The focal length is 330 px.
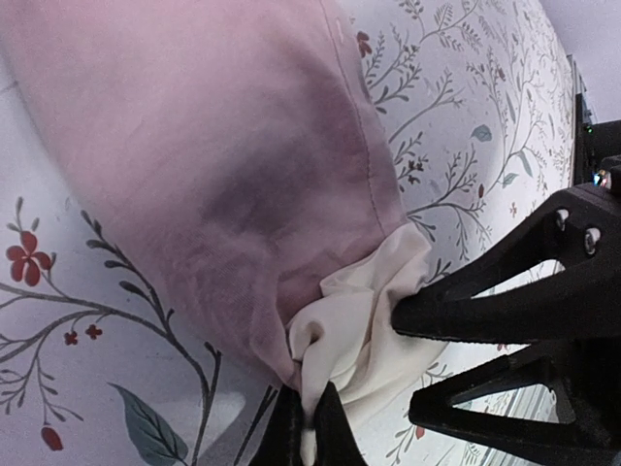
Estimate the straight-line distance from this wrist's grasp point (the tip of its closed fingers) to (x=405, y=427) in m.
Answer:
0.066

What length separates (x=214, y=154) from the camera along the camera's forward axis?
3.15 inches

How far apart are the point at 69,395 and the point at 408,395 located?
128mm

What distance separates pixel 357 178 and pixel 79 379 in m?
0.102

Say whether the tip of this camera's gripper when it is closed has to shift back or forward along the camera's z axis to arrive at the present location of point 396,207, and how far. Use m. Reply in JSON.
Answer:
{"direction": "forward", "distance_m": 0.021}

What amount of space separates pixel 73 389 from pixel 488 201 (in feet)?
0.652

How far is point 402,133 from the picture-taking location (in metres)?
0.129

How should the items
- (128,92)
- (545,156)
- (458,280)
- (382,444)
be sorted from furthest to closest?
(545,156)
(382,444)
(458,280)
(128,92)

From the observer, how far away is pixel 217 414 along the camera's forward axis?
0.280 ft

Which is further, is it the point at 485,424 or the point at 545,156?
the point at 545,156

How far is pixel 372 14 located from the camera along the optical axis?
12.6cm

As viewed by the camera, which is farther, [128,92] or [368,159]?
[368,159]

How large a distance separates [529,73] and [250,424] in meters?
0.328

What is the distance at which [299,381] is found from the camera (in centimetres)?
8.1

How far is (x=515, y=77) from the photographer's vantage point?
0.683ft

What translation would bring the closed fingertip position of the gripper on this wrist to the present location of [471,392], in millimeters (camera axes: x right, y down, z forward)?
(60, 9, 8)

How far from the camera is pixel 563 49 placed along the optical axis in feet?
1.172

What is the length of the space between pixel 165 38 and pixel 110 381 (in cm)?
9.1

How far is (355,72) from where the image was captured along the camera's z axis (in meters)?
0.108

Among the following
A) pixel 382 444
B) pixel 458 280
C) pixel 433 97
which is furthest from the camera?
pixel 433 97

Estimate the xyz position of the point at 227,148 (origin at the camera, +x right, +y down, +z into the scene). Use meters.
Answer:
(-0.021, -0.021, 0.082)

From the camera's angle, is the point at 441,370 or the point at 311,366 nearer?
the point at 311,366

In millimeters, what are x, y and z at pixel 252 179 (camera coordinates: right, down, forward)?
(-15, -13, 86)

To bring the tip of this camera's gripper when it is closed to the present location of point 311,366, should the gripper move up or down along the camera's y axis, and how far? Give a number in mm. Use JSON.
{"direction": "up", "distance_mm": 17}

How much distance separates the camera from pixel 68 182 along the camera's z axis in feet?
0.220

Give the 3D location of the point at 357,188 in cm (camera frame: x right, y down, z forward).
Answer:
(1.6, -1.3, 10.6)

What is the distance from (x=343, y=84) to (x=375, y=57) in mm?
37
